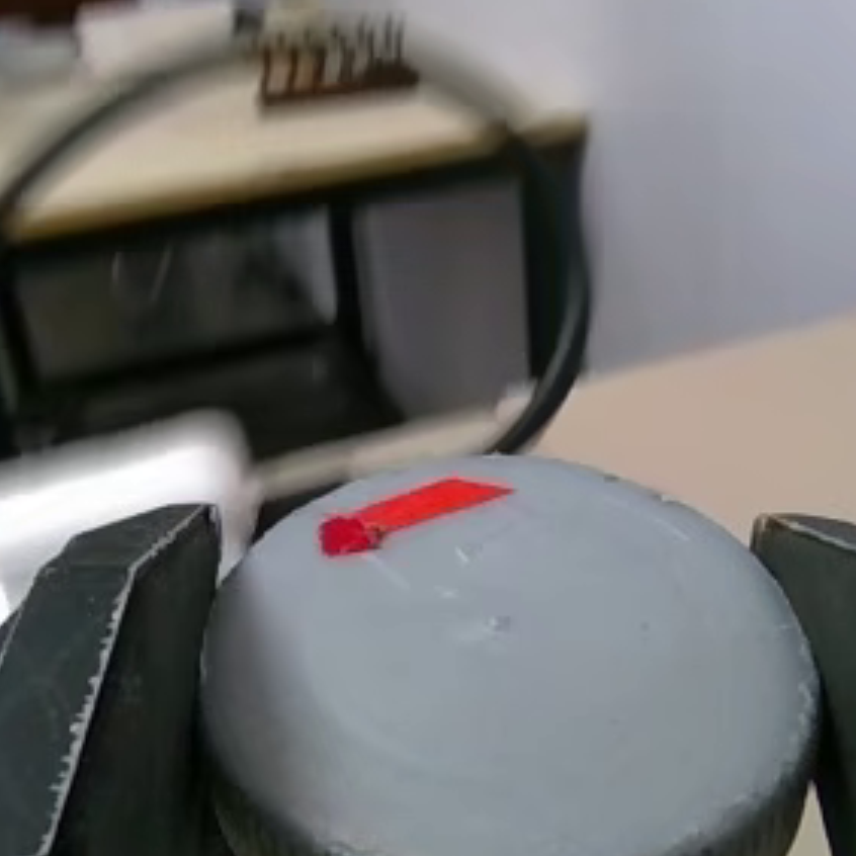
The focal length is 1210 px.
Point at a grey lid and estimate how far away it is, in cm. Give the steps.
Location: (508, 733)
Opposite edges: (204, 719), (815, 719)
Apparent size = 815 - 204 = 611 px
True size: about 4.3 cm
Depth = focal length * true size / apparent size = 1210 * 4.3 / 611 = 8.5 cm
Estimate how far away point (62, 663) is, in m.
0.071
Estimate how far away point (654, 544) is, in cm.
10.3
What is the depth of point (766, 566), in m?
0.104
